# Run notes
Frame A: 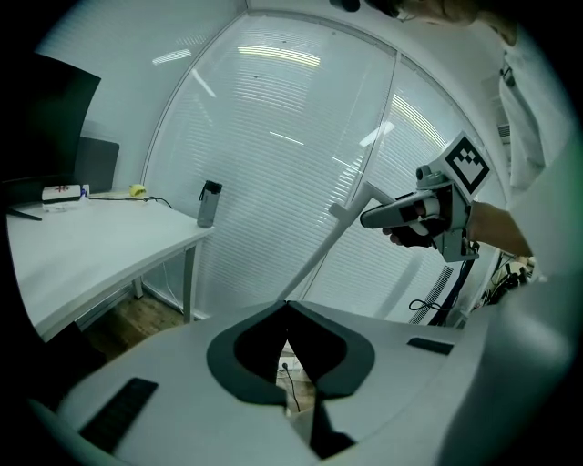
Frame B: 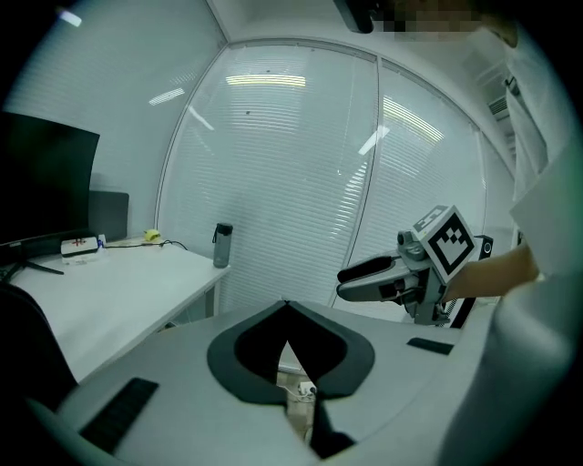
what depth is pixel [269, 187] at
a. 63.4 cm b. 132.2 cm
a
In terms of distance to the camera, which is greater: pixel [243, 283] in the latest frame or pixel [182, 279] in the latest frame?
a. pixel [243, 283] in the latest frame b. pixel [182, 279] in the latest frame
a
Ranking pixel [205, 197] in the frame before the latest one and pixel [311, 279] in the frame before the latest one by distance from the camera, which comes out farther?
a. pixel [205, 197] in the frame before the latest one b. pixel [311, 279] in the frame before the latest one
b
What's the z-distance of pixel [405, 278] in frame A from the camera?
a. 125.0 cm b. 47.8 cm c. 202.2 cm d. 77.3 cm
d
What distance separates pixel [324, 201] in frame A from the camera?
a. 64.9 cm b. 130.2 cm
a
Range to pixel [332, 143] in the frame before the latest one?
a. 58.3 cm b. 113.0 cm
a
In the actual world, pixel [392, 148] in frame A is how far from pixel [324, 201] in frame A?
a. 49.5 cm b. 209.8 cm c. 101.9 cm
a
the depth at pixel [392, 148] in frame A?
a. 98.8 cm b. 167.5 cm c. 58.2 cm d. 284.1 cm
c
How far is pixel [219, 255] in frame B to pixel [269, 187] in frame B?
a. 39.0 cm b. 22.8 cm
a
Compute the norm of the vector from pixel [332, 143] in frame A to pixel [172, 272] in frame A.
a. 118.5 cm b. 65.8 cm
a
